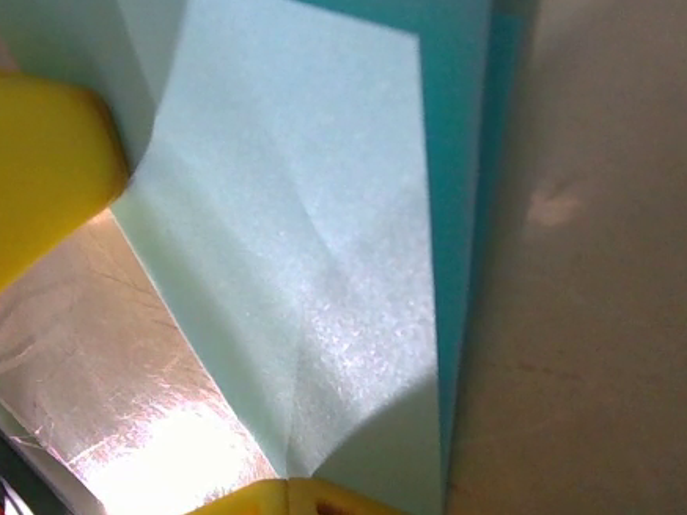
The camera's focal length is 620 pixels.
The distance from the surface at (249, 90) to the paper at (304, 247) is 17 millimetres.
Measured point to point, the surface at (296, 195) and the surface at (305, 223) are 3 millimetres apart.
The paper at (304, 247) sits 67 millimetres from the camera.
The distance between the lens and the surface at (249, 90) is 63 millimetres.
